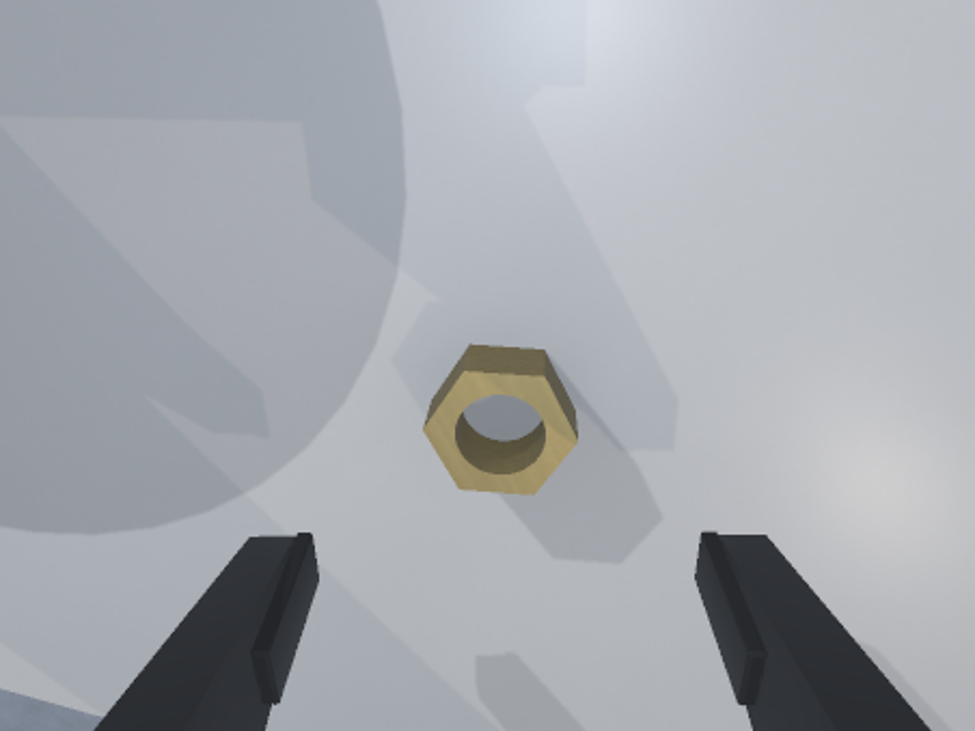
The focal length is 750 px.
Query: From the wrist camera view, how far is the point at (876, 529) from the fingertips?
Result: The gap from the gripper tips to the point at (876, 529) is around 6.3 cm.
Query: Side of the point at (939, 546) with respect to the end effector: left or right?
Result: Measured against the claw, the point at (939, 546) lies right.
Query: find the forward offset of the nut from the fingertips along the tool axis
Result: The along-axis distance from the fingertips to the nut works out to 1.4 cm.
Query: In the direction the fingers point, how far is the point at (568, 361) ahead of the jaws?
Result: The fingertips would draw even with the point at (568, 361) after a forward move of 1.8 cm.
